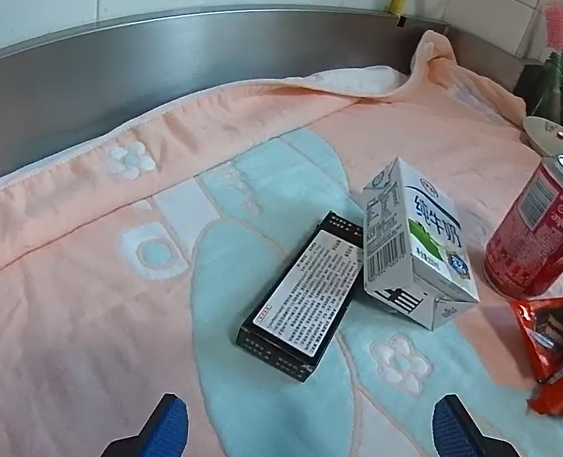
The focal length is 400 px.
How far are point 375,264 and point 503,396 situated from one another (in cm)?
12.2

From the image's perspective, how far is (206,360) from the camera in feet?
0.676

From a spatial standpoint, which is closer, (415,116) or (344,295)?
(344,295)

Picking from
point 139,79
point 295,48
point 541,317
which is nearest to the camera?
point 541,317

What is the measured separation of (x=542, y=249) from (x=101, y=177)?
324mm

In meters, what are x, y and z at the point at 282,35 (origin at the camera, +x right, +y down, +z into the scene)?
(-0.002, -0.215, 0.411)

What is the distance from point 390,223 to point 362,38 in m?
0.373

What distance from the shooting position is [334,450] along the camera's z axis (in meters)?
0.178

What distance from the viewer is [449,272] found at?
0.725ft

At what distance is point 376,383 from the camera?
8.36 inches

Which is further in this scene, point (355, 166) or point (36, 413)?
point (355, 166)

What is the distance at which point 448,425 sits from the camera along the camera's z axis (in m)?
0.094

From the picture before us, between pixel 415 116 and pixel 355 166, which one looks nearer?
pixel 355 166

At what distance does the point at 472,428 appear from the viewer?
0.274 feet

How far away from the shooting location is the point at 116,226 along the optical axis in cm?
26.9

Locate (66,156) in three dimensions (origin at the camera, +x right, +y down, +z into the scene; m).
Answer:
(-0.170, -0.063, 0.286)

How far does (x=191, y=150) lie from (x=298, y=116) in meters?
0.141

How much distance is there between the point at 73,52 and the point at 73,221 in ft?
0.437

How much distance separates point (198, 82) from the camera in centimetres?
37.2

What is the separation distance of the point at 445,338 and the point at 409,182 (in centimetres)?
10.8

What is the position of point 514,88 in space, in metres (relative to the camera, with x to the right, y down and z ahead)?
(0.412, -0.274, 0.618)

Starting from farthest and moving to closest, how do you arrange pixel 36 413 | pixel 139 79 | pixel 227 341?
pixel 139 79
pixel 227 341
pixel 36 413

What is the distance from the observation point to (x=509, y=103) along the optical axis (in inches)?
23.86
